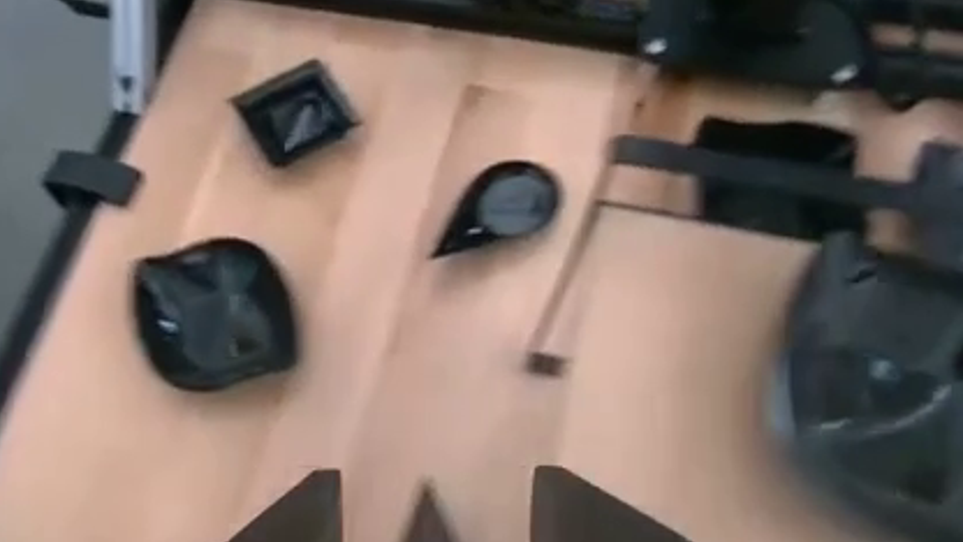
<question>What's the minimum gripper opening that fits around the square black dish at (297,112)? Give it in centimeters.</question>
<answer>approx. 6.0cm</answer>
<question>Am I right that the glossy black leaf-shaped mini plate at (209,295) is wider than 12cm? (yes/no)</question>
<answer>no</answer>
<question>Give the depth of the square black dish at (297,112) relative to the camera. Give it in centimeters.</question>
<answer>approx. 45.8cm</answer>
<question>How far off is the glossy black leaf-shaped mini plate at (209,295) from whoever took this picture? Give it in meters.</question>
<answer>approx. 0.399m</answer>
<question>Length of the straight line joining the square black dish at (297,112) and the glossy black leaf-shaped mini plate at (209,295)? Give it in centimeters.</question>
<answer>approx. 13.8cm</answer>
